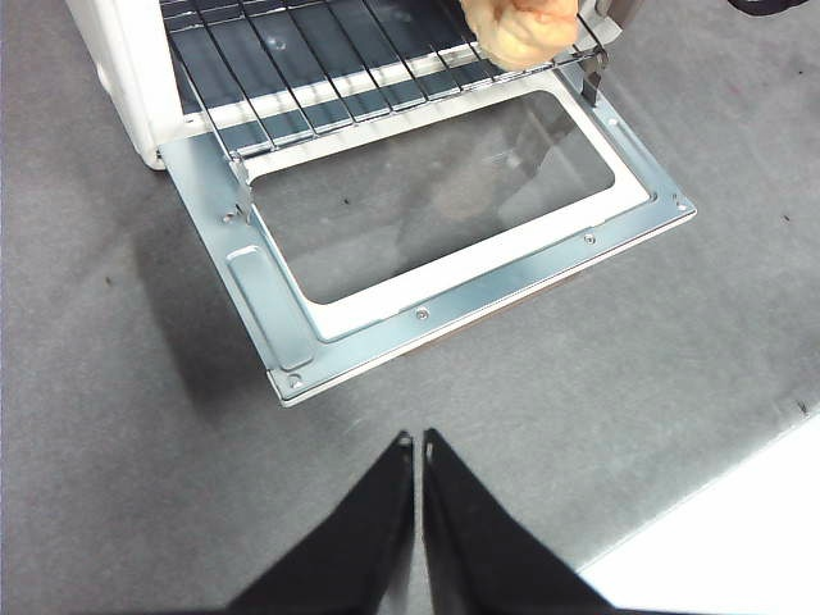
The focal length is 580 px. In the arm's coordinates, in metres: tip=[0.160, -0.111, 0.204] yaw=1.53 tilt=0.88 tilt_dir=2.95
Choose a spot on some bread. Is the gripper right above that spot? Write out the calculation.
Bread: pixel (519, 26)
Where the gripper would land: (354, 541)
Error right in the image: about 0.066 m
Error up in the image: about 0.240 m
Image right, in the arm's axes = (cos(yaw), sin(yaw)) = (cos(1.53), sin(1.53)) = (0.041, 0.999)
Image up, in the arm's axes = (-sin(yaw), cos(yaw)) = (-0.999, 0.041)
Move = error right * image right + error up * image up = 0.066 * (0.041, 0.999) + 0.240 * (-0.999, 0.041) = (-0.237, 0.076) m
Goal = tip + move = (0.160, -0.111) + (-0.237, 0.076) = (-0.077, -0.035) m
Distance to move = sqrt((-0.237)^2 + 0.076^2) = 0.249 m
Lined up (within 0.02 m)? 0.249 >= 0.02, so no
